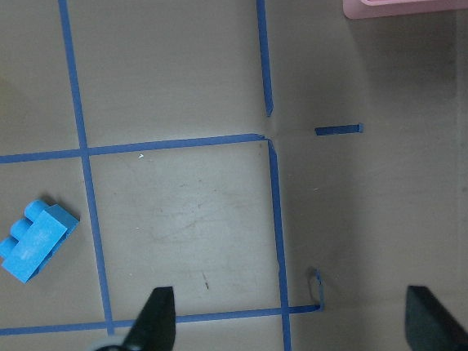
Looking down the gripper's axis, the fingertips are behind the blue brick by 30.0 centimetres.
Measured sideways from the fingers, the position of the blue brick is 29.6 centimetres to the left.
